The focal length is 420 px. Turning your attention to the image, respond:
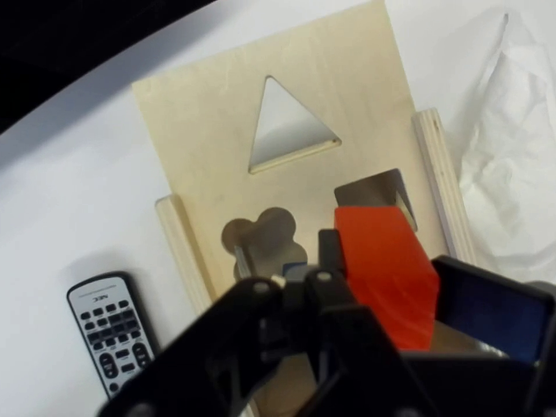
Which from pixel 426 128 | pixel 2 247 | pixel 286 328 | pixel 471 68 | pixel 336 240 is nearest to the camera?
pixel 286 328

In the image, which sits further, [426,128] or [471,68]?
[471,68]

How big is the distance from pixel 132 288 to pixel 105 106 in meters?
0.147

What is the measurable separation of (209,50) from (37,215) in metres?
0.190

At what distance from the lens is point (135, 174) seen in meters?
0.344

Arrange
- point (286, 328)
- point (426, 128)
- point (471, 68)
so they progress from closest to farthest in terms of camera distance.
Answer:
point (286, 328), point (426, 128), point (471, 68)

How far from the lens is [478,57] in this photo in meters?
0.321

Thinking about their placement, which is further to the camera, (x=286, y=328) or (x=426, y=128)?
(x=426, y=128)

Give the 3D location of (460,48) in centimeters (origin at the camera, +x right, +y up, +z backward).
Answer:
(14.1, 12.3, -32.1)

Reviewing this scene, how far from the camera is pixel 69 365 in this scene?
0.369m

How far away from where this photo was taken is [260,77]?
19.2cm

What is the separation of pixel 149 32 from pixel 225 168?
0.647 feet

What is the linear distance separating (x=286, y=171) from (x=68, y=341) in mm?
278

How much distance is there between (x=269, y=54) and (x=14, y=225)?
0.277 metres

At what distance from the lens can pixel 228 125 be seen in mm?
195

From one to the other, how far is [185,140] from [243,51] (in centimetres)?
4.8

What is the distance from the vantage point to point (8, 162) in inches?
13.72

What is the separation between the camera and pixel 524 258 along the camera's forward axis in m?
0.284

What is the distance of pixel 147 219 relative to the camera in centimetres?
34.9

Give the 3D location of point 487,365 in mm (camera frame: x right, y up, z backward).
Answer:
(46, -34, -91)

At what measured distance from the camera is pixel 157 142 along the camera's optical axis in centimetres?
19.8

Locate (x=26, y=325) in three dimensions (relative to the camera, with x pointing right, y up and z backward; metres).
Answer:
(-0.208, -0.098, -0.365)

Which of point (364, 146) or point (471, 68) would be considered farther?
point (471, 68)
